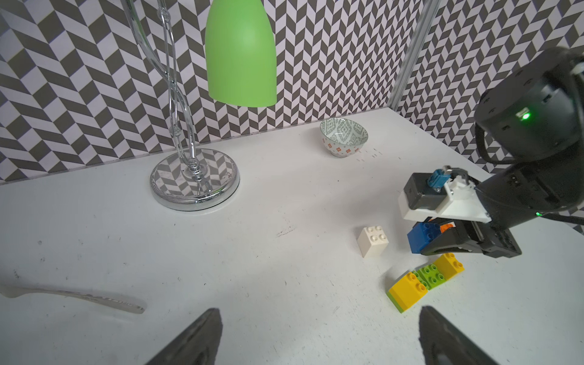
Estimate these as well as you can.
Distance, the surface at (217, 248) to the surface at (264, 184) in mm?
143
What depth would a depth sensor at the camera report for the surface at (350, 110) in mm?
676
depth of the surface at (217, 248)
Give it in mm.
301
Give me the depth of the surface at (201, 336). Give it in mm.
80
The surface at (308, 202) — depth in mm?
388
